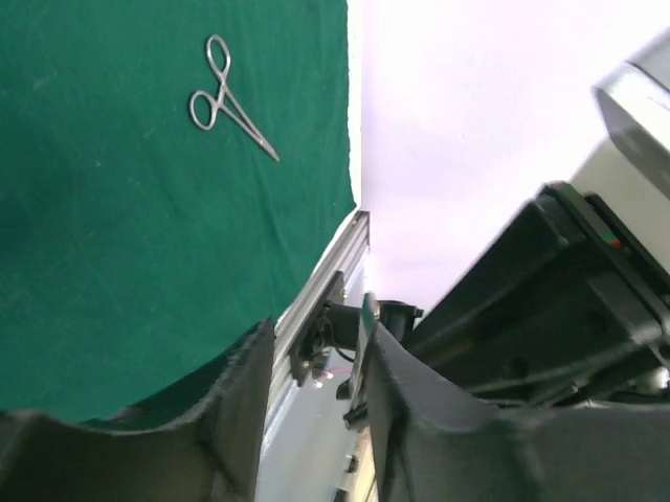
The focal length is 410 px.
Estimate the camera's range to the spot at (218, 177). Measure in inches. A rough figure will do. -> 12 inches.
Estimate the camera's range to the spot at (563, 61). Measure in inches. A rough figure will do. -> 24 inches.
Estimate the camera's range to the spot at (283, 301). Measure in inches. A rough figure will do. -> 18 inches.
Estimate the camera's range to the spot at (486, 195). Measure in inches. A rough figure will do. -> 29 inches.
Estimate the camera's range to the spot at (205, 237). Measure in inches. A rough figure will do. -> 12 inches.
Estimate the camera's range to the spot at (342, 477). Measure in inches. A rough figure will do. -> 36 inches.
